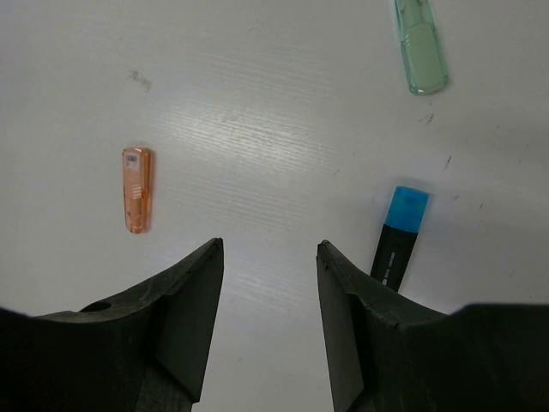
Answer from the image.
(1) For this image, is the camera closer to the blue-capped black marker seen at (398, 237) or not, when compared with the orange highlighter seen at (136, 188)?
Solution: yes
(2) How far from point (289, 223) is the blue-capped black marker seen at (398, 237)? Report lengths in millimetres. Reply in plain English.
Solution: Just about 93 millimeters.
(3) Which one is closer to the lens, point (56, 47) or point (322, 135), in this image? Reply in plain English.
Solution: Point (322, 135).
